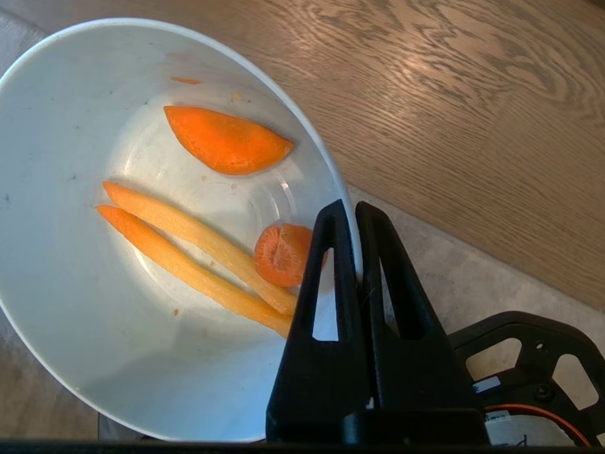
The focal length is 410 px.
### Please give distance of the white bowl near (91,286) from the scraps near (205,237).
Looks like 4.7 cm.

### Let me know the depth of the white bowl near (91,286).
It's roughly 15.7 cm from the lens.

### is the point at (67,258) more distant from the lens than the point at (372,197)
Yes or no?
No

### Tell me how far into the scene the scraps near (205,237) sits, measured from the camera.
15.7 cm.

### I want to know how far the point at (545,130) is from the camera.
68.3 cm, roughly.

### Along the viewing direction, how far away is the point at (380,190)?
The depth is 74.2 cm.

